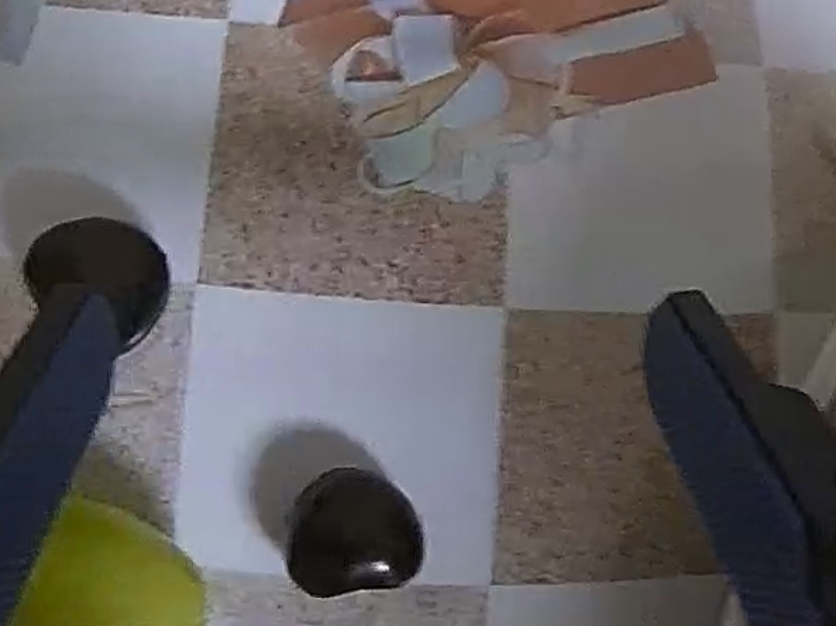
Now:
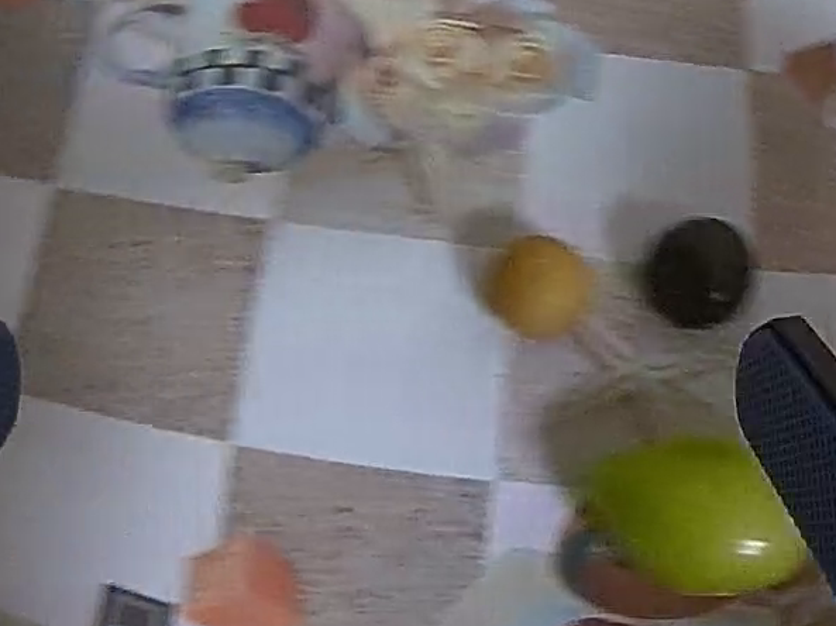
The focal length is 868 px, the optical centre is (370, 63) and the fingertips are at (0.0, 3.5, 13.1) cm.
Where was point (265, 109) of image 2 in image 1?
out of view
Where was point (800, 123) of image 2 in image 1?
[294, 90]
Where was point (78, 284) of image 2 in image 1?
out of view
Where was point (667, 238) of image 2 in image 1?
[36, 244]
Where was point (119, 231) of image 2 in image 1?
out of view
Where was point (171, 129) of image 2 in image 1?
out of view
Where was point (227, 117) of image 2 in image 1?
out of view
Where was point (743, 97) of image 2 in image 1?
[217, 57]
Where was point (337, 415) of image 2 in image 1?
out of view
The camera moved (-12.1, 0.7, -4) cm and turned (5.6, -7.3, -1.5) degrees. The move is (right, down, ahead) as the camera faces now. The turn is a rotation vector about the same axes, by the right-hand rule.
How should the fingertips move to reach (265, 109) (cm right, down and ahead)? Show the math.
Same point in image 1: out of view, so can't triangulate
Estimated depth ≈ 24.7 cm
Right of the camera = (x − centre x) × depth ÷ focal length = (265 − 370) × 24.7 ÷ 868 = -3.0 cm
Down from the camera = (y − centre y) × depth ÷ focal length = (109 − 63) × 24.7 ÷ 868 = 1.3 cm
From the fingertips = (right, down, depth) − fingertips = (-3.0, 1.3, 24.7) − (0.0, 3.5, 13.1) = (-3.0, -2.2, 11.6) cm
Would closing now pinch that exact spot? no
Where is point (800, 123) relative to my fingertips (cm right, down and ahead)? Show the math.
Same point in image 1: (294, 90)
Lens distortion: too large to triangulate
Estimated depth ≈ 23.6 cm
Right of the camera ≈ 12.8 cm
Down from the camera ≈ 1.8 cm
From the fingertips = (right, down, depth) − fingertips = (12.8, 1.8, 23.6) − (0.0, 3.5, 13.1) = (12.8, -1.7, 10.5) cm
Would closing now pinch that exact spot? no
